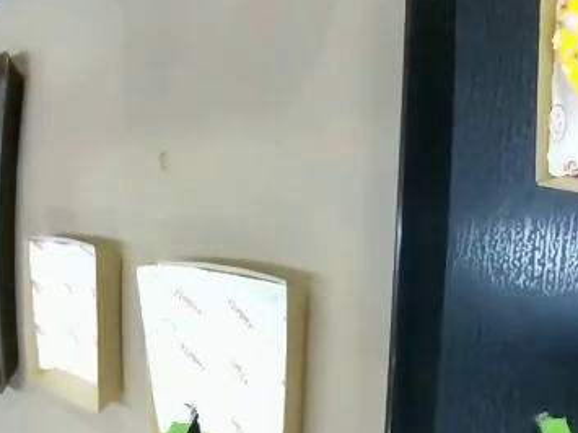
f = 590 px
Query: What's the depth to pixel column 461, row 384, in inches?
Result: 11.8 inches
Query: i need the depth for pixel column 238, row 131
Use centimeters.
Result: 40.7 centimeters
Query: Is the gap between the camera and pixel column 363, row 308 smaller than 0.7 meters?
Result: Yes
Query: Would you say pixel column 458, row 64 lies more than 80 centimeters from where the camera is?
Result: No
